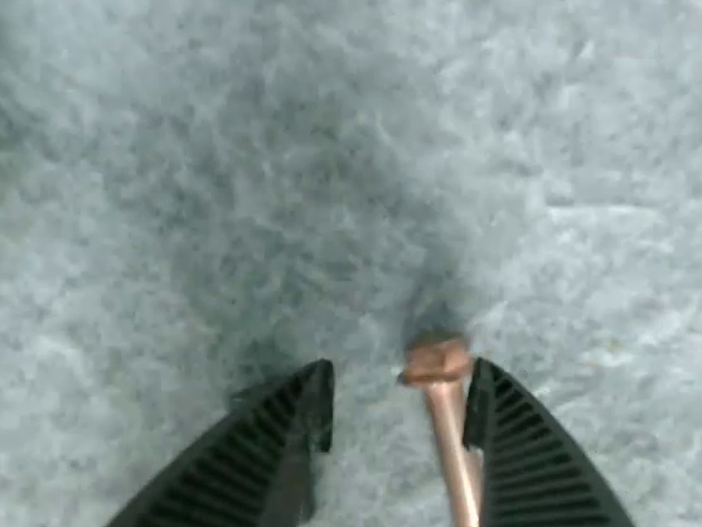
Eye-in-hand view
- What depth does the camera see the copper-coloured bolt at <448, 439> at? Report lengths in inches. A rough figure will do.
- 5 in
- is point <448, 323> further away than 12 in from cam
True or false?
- false
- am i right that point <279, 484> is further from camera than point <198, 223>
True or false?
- false
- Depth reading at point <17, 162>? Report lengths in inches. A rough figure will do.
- 6 in
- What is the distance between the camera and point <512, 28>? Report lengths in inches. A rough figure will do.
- 6 in
